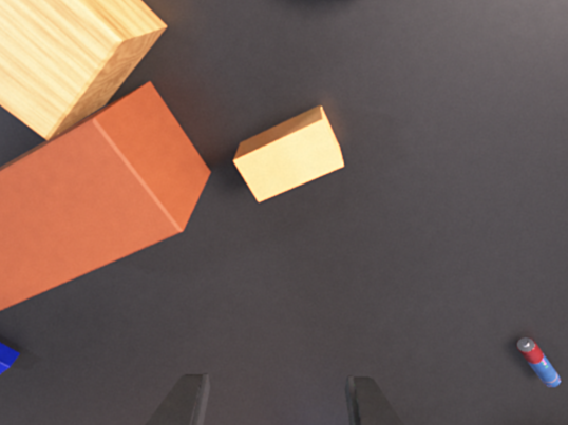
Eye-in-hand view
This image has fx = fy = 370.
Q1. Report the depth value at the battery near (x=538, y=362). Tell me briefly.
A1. About 0.225 m.

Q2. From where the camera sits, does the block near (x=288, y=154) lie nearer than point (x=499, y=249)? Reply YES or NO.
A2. YES.

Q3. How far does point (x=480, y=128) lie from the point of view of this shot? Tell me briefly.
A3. Roughly 0.161 m from the viewpoint.

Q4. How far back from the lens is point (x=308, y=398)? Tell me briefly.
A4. Its depth is about 0.269 m.

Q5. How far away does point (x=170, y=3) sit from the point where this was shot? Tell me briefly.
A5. It's roughly 0.142 m from the lens.

